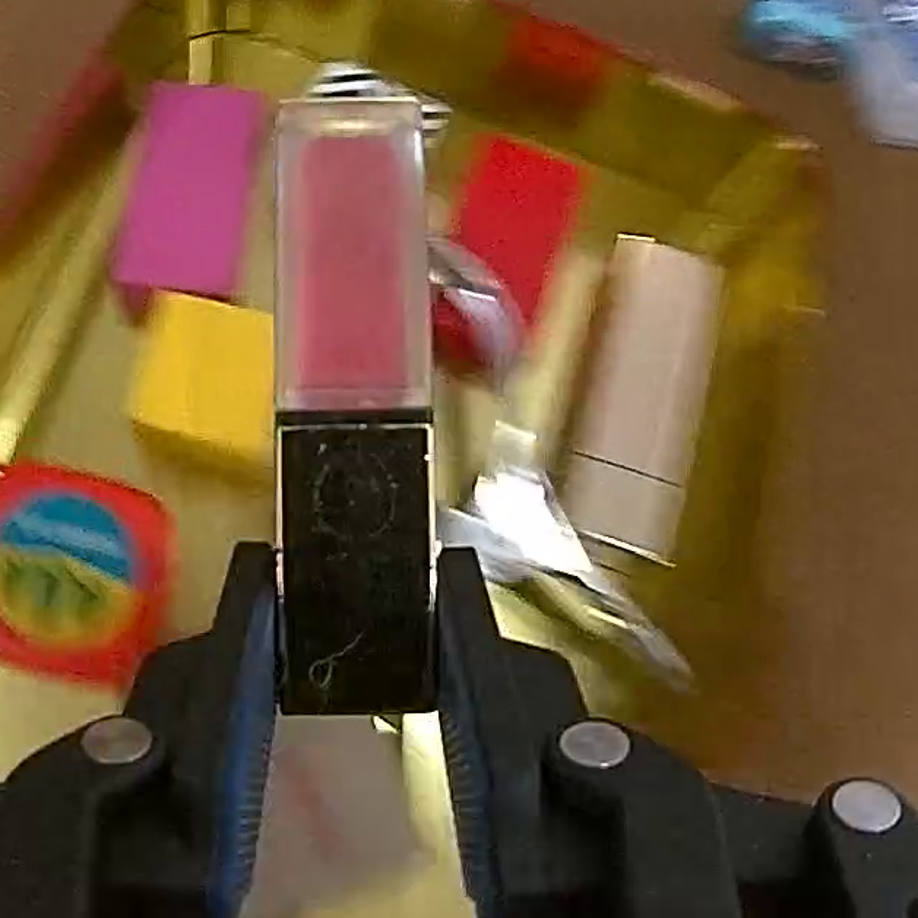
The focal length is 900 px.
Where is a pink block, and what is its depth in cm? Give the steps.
Position in the image: (189, 190)
Opposite edges: (129, 184), (249, 203)
Size in pixels = sqrt((249 - 129)^2 + (203 - 184)^2) = 121 px
True size ≈ 2.9 cm
Depth = focal length * true size / size in pixels = 900 * 2.9 / 121 = 21.6 cm
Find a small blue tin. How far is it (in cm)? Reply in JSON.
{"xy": [793, 22], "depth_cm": 25.4}
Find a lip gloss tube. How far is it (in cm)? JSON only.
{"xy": [350, 256], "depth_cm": 11.4}
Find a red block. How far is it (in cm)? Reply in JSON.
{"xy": [522, 212], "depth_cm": 22.2}
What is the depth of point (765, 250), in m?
0.216
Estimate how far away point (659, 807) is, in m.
0.070
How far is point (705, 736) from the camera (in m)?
0.191
